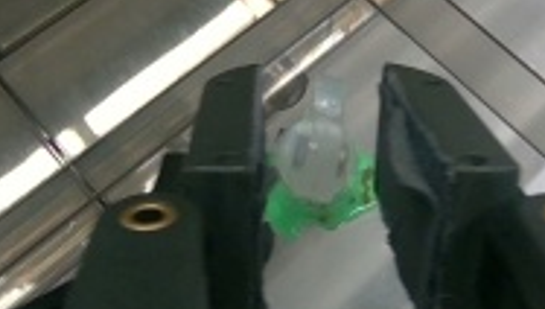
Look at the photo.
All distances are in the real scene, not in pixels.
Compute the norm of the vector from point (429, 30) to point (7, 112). 11.8 centimetres
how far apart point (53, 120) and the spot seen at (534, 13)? 13.7 centimetres
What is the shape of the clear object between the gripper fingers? It has a rounded body that narrows to a small neck at the top.
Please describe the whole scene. Two dark gripper fingers reach in from the bottom of the view, with a translucent item and something bright green between them. Behind them are shiny, metallic-looking surfaces crossed by thin dark lines. The picture is a little blurry.
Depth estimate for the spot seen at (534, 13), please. 17.9 centimetres
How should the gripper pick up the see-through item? Gently, with a light squeeze from both sides.
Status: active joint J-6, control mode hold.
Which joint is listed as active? J-6
